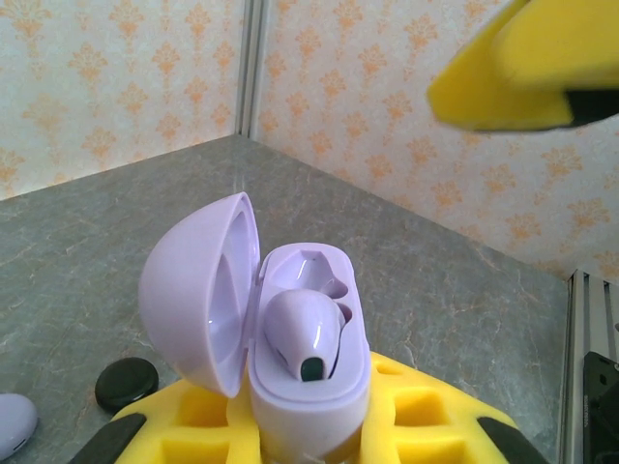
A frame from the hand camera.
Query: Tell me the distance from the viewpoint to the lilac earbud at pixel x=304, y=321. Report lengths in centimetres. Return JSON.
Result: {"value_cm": 5.7}
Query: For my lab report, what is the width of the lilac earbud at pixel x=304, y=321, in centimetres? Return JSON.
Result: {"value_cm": 1.2}
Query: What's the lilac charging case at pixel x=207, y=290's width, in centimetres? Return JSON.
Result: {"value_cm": 4.4}
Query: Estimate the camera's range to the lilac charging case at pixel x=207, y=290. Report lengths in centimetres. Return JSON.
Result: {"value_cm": 5.3}
